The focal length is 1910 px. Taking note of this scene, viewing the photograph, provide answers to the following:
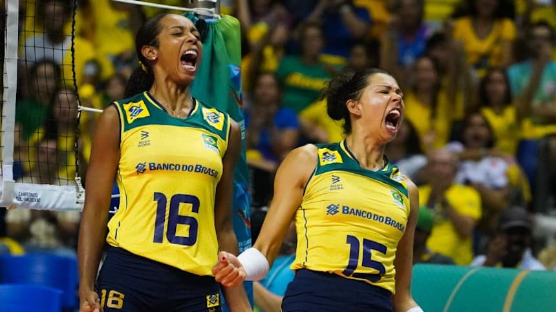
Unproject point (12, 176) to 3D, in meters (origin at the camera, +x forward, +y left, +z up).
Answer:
(8.87, 1.23, -0.09)

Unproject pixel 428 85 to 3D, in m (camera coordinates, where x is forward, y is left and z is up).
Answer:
(19.33, -1.52, 0.71)

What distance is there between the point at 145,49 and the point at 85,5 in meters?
12.7

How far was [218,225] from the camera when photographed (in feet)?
27.3

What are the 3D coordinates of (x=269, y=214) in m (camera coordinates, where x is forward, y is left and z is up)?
(8.27, 0.04, -0.25)

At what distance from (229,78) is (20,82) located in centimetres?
931

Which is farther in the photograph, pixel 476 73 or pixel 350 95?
pixel 476 73

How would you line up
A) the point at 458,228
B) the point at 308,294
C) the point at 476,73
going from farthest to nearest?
the point at 476,73, the point at 458,228, the point at 308,294

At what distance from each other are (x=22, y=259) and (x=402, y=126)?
5.61 meters

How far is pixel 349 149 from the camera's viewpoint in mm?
8484

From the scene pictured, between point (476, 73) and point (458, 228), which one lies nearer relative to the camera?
point (458, 228)

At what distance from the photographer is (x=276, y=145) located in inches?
732

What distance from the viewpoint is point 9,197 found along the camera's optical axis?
8.75 m

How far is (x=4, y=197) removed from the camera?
873cm

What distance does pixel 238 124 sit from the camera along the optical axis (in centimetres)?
944

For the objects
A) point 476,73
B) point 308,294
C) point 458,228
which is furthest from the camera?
point 476,73

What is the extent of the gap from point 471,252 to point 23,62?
5.21m

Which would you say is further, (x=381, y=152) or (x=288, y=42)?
(x=288, y=42)

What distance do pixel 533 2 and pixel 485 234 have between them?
492 centimetres

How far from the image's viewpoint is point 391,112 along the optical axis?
842 centimetres

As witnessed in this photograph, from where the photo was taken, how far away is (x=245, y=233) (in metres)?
10.2

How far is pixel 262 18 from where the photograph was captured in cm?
2114

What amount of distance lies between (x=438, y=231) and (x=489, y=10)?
4784mm
